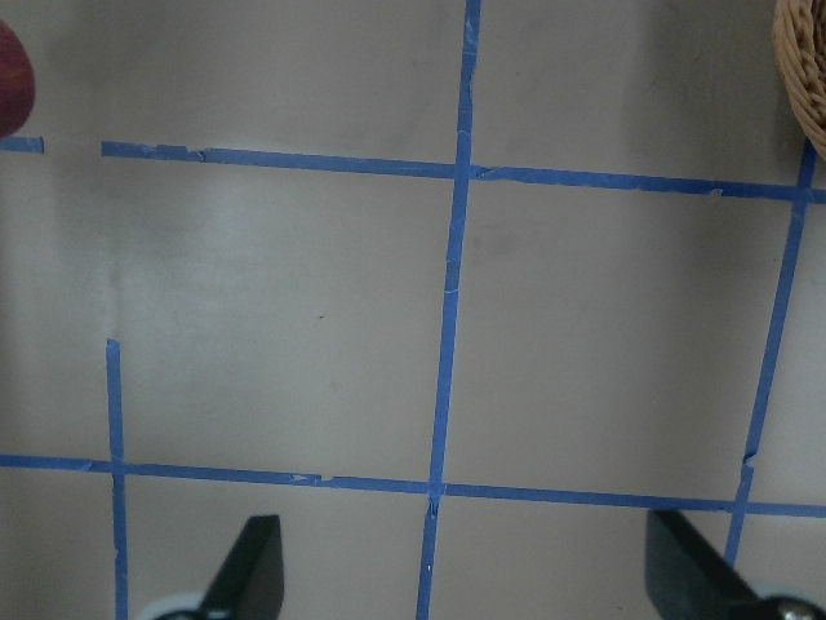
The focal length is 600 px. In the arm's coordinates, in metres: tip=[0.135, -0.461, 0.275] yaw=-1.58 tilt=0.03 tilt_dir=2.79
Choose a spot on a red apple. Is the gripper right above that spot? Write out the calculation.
Red apple: at (16, 67)
Going straight down, the gripper lands at: (437, 335)
Offset right in the image ~ -0.220 m
Offset up in the image ~ 0.168 m
Image right, in the arm's axes = (cos(yaw), sin(yaw)) = (cos(-1.58), sin(-1.58)) = (-0.009, -1.000)
Image up, in the arm's axes = (-sin(yaw), cos(yaw)) = (1.000, -0.009)
Move = offset right * image right + offset up * image up = -0.220 * (-0.009, -1.000) + 0.168 * (1.000, -0.009) = (0.170, 0.218) m
Target = tip + move = (0.135, -0.461) + (0.170, 0.218) = (0.305, -0.243) m
Length of the move = sqrt(0.170**2 + 0.218**2) = 0.276 m
Lined up (within 0.02 m)? 0.276 >= 0.02, so no
